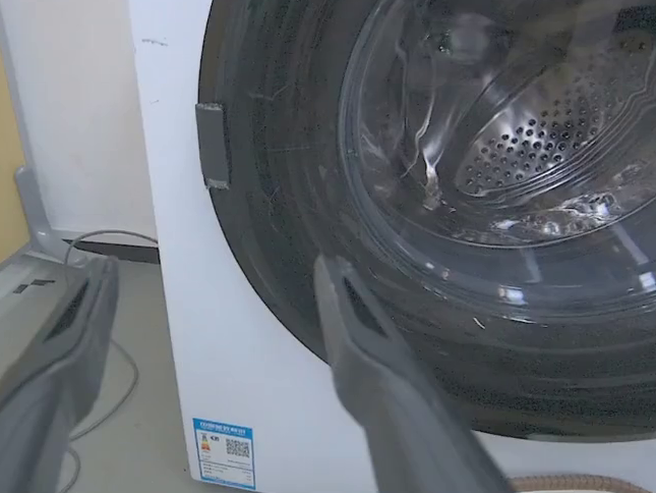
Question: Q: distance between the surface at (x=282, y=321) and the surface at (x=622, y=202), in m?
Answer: approx. 0.284m

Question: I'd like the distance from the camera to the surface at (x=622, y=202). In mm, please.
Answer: approx. 435mm

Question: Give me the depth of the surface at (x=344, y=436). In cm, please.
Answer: approx. 53.1cm

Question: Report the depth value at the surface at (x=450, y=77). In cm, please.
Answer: approx. 39.1cm

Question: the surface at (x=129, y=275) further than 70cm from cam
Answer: yes

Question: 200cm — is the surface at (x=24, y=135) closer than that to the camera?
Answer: yes

